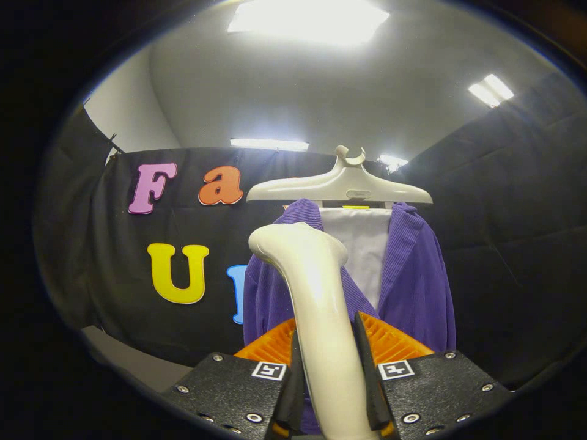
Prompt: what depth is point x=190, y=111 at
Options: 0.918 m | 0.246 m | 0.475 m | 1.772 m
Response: 1.772 m

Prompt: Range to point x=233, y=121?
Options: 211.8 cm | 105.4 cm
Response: 211.8 cm

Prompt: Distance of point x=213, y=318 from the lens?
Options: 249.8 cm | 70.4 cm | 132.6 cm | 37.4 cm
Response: 70.4 cm

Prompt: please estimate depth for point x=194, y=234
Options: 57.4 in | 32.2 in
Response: 32.2 in

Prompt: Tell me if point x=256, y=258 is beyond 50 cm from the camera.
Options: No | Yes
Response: No

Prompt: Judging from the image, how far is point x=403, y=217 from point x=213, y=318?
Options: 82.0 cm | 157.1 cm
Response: 82.0 cm

